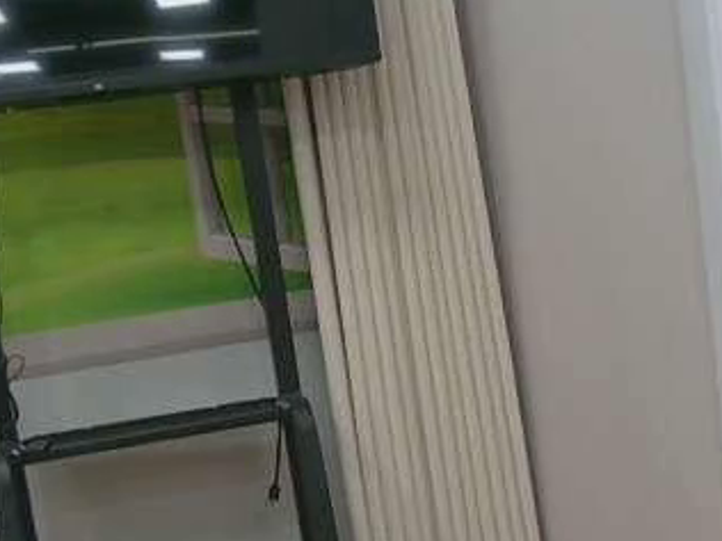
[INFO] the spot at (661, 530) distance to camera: 4.6ft
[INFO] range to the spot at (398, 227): 5.7ft
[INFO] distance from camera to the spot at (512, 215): 5.7ft
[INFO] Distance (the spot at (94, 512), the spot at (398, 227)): 2.7ft
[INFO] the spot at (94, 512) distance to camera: 5.5ft
